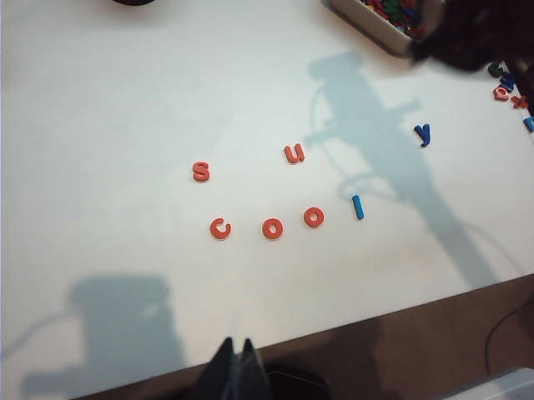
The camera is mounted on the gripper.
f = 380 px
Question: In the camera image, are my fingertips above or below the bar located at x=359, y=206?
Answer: The fingertips appear below the bar located at x=359, y=206 in the camera image.

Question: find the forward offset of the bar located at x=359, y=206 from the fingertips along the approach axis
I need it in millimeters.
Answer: 361mm in the pointing direction.

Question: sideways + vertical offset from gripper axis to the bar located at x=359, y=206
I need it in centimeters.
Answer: It's 11.5cm to the right and 16.3cm down.

